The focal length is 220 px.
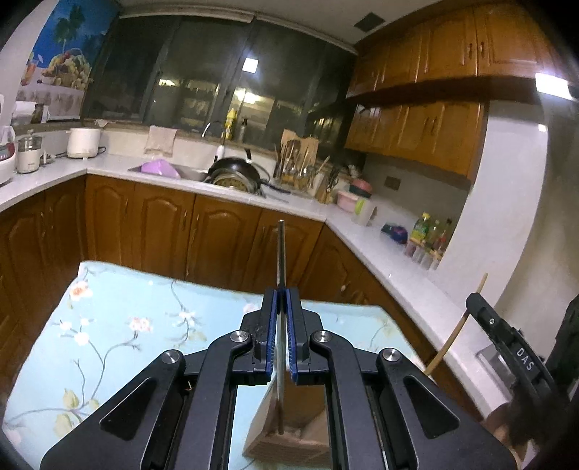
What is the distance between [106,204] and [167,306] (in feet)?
3.302

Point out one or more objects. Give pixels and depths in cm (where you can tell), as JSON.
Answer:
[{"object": "thin metal utensil handle", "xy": [280, 253]}, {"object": "white counter", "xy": [391, 253], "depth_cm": 96.1}, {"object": "light blue floral cloth", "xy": [119, 325], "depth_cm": 29.1}, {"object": "utensil rack", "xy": [297, 163], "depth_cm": 144.0}, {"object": "brown wooden holder", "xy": [290, 439]}, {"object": "black pan", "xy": [234, 167], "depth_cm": 116.7}]

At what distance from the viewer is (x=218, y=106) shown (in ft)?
4.882

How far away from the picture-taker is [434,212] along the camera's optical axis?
1072mm

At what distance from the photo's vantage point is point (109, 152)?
1288 mm

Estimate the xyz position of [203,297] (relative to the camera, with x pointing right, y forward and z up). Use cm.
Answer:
(-15.9, 44.0, -12.5)

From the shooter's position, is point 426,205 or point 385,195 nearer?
point 426,205

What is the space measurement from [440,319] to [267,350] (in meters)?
0.689

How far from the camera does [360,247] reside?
906 mm

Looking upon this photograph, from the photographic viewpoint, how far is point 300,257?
1316mm

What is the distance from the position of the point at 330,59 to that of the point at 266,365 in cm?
216.2

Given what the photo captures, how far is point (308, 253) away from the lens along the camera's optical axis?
1.316 metres

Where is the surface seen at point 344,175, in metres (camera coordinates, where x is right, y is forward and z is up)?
(0.535, 1.716, 0.505)

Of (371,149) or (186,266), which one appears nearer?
(186,266)

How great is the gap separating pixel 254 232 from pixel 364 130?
1.111 metres

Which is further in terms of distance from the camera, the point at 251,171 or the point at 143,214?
the point at 251,171

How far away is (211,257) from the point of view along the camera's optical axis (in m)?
1.217

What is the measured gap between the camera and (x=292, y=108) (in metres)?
1.599
